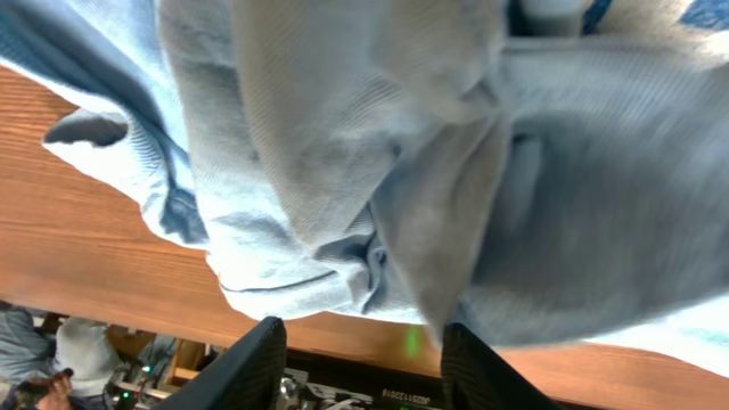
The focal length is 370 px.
Question: Point (387, 276) and point (355, 146): which one is nearer to the camera?
Answer: point (355, 146)

Question: How far is point (145, 104) from me, looking through this camera? No need to be exact. Spell it out.
Answer: thirteen centimetres

Question: What's the depth of point (99, 62) in this frame? No need to be exact. Spell it out.
Answer: twelve centimetres

Question: Along the viewing direction, how far away is point (149, 43)? No need to be exact. Spell it out.
Answer: ten centimetres

